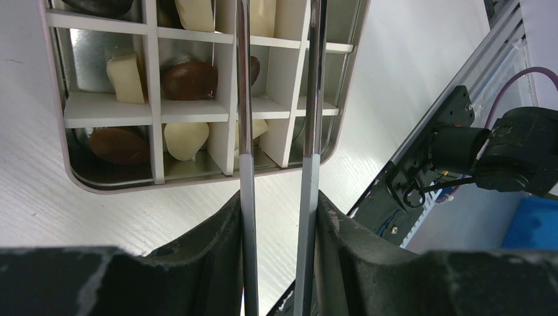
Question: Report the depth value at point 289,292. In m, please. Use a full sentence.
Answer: Relative to the camera, point 289,292 sits at a depth of 0.316 m.

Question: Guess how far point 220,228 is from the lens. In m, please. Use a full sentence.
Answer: The distance from the camera to point 220,228 is 0.092 m.

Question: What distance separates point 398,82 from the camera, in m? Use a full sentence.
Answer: The z-distance from the camera to point 398,82 is 0.352 m.

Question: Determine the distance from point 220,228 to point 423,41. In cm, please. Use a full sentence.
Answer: The straight-line distance between point 220,228 and point 423,41 is 38.1 cm.

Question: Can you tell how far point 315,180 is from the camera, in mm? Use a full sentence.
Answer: Point 315,180 is at a depth of 111 mm.

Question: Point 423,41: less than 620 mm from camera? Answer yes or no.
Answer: Yes

